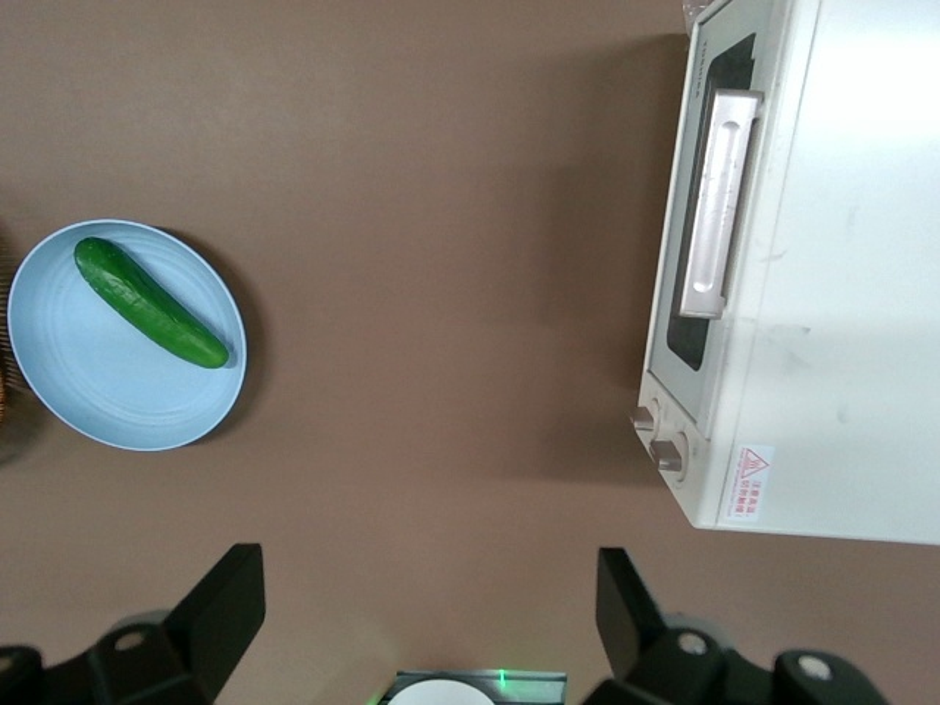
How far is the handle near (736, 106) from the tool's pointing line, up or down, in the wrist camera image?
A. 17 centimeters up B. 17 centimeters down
A.

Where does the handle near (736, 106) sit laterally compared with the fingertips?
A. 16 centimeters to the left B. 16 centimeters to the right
B.

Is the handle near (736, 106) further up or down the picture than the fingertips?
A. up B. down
A.

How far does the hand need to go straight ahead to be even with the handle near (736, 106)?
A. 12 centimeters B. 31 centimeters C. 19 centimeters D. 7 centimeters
C.

